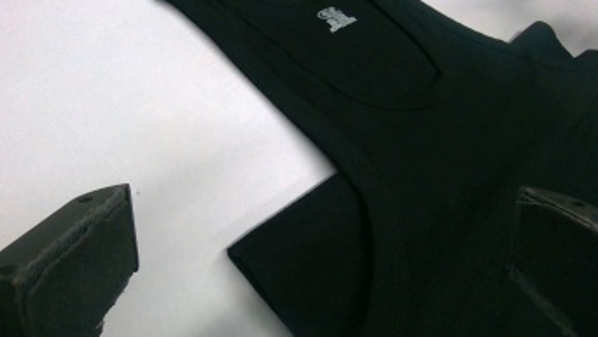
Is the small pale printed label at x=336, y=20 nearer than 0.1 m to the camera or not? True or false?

False.

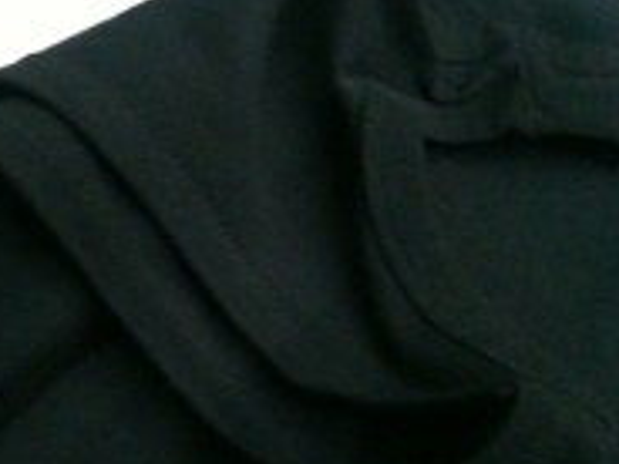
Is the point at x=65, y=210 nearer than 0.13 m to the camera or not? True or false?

False.

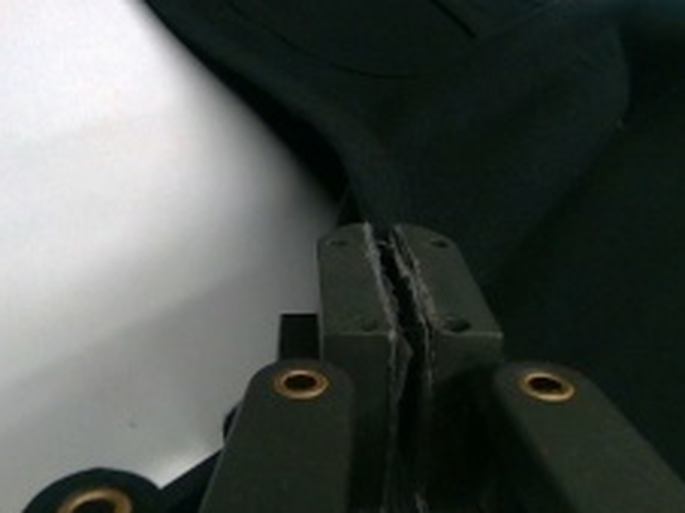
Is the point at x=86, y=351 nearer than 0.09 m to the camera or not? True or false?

False.

